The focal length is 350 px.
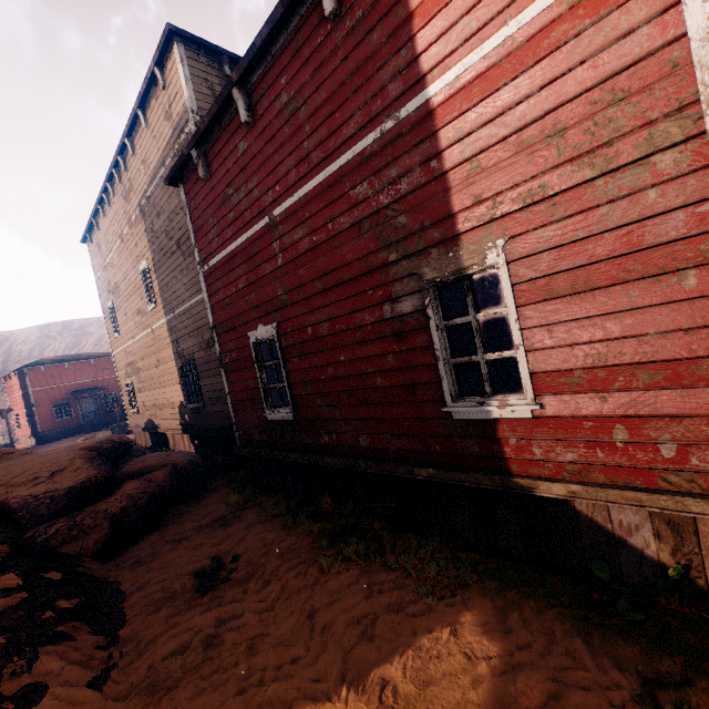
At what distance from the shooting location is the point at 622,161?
2.66 meters

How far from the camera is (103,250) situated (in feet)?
55.0

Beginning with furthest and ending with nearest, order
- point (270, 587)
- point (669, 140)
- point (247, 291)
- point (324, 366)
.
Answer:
point (247, 291), point (324, 366), point (270, 587), point (669, 140)

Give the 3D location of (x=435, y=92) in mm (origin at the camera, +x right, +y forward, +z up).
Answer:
(815, 3549, 2623)

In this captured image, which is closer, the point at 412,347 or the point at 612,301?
the point at 612,301

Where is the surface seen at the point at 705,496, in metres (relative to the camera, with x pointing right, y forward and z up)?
(2.58, 2.61, -1.05)

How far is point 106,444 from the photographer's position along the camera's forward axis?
9.07m

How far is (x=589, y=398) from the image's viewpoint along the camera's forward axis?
3.07 m

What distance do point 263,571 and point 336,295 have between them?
3851 millimetres

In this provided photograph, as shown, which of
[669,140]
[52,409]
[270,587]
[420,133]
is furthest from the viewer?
[52,409]

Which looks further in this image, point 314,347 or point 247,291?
point 247,291

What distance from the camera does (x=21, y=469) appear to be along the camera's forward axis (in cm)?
721

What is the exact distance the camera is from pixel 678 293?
2.56 m

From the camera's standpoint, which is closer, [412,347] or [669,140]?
[669,140]

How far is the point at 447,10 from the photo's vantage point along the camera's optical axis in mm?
3355

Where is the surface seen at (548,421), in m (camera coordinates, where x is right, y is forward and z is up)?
(1.83, 3.33, -0.63)

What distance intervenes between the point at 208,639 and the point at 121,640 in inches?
42.1

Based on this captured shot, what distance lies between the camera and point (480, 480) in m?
3.81

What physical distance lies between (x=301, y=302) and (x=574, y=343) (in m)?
3.80

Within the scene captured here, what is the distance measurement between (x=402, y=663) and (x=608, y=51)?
5028mm

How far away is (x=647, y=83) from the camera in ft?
8.23

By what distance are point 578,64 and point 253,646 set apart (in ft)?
19.2

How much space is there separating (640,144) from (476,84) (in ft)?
5.03
